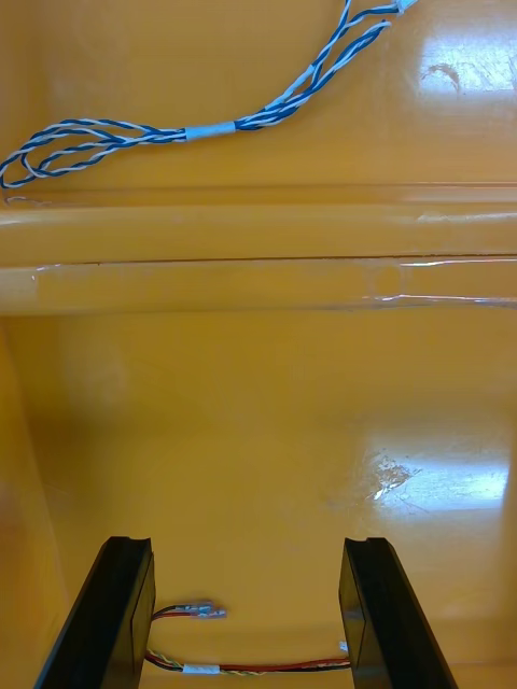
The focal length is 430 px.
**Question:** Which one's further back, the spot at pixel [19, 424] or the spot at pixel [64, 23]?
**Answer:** spot at pixel [19, 424]

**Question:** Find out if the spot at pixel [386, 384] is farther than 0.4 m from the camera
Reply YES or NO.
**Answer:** NO

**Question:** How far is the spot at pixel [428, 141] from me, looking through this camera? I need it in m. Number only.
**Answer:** 0.175

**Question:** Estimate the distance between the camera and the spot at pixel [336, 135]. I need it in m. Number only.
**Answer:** 0.172

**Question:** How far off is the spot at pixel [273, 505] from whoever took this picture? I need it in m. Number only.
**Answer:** 0.235

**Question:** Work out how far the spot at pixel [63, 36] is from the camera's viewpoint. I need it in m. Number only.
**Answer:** 0.156

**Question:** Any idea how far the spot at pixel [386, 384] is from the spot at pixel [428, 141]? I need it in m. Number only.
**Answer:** 0.111

